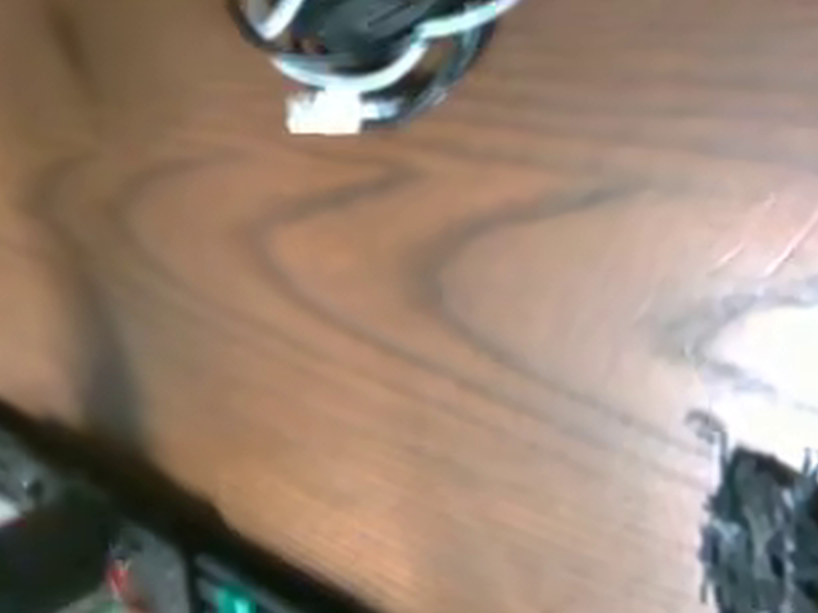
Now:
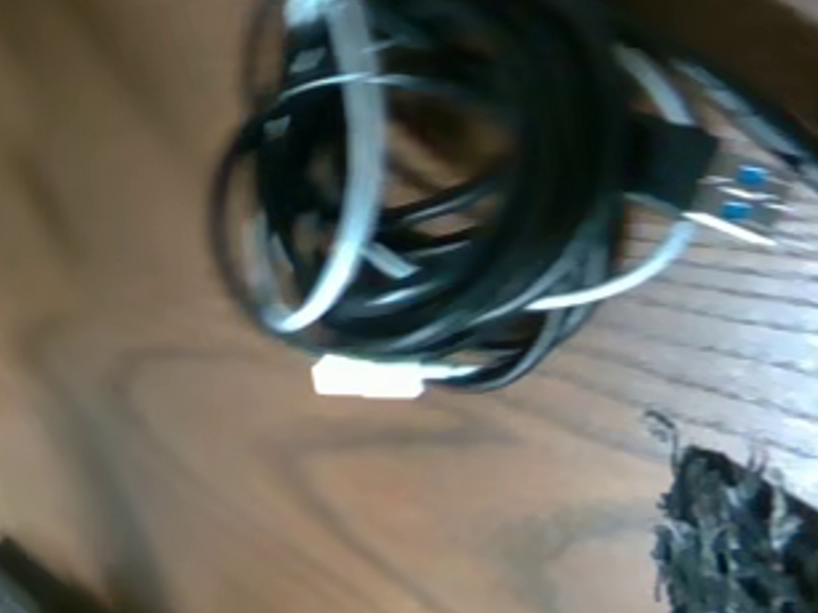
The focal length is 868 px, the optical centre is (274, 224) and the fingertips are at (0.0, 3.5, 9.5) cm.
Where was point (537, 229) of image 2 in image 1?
out of view
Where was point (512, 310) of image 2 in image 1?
[418, 24]
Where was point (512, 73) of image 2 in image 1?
out of view
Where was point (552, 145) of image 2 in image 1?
out of view
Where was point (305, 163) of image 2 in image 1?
out of view
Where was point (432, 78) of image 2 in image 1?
out of view
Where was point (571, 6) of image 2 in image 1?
out of view
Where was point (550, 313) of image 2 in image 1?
[445, 40]
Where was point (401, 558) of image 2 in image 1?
[335, 301]
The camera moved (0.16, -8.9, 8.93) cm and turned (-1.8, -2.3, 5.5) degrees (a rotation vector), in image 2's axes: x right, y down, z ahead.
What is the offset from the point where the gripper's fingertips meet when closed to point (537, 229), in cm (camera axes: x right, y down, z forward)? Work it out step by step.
In image 1: out of view, so can't triangulate
Estimated depth ≈ 15.3 cm
Right of the camera = (x - centre x) * depth / focal length = (537 - 274) * 15.3 / 868 = 4.6 cm
Down from the camera = (y - centre y) * depth / focal length = (229 - 224) * 15.3 / 868 = 0.1 cm
From the fingertips = (right, down, depth) - fingertips = (4.6, 0.1, 15.3) - (0.0, 3.5, 9.5) = (4.6, -3.4, 5.8) cm
Would closing now pinch that exact spot? no
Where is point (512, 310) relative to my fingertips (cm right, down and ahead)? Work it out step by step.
In image 1: (418, 24)
Lens distortion: small
Without the rotation = (418, 24) rotated by (1.8, 2.3, -5.5) degrees = (434, -21)
Shift in y = -21 - 310 = -331 px
Pixels from centre = -21 - 224 = -245 px
Depth = (focal length * move down - pixels from centre * move ahead) / shift = (868 * (-8.9) - (-245) * 8.93) / (-331) = (-7725.2 - (-2187.85)) / (-331) = -5537.35 / (-331) = 16.7 cm
Right of the camera = (x - centre x) * depth / focal length = (512 - 274) * 16.7 / 868 = 4.6 cm
Down from the camera = (y - centre y) * depth / focal length = (310 - 224) * 16.7 / 868 = 1.7 cm
From the fingertips = (right, down, depth) - fingertips = (4.6, 1.7, 16.7) - (0.0, 3.5, 9.5) = (4.6, -1.8, 7.2) cm
Would closing now pinch that exact spot? no
